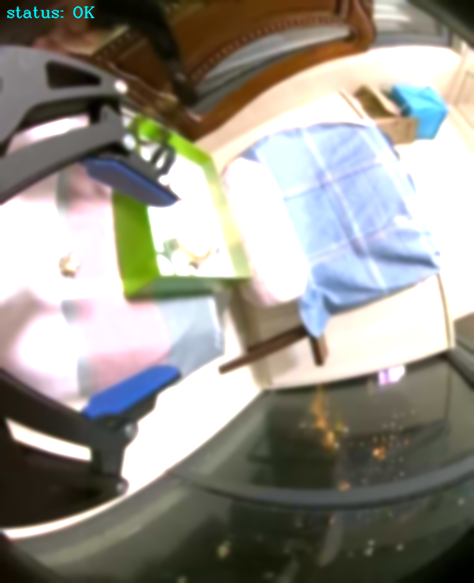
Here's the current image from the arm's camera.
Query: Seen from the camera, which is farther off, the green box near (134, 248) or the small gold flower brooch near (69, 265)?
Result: the green box
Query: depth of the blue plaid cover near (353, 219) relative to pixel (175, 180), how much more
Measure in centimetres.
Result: 51.4 centimeters
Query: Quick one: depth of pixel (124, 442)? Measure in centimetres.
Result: 6.2 centimeters
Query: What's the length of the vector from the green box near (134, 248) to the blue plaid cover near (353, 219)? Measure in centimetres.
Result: 98.0 centimeters
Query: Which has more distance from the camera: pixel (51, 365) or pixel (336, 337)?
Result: pixel (336, 337)
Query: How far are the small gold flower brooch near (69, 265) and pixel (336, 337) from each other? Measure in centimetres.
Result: 107.8 centimeters
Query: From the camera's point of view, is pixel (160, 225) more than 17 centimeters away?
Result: yes
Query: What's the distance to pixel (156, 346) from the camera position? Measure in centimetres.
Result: 25.1 centimeters
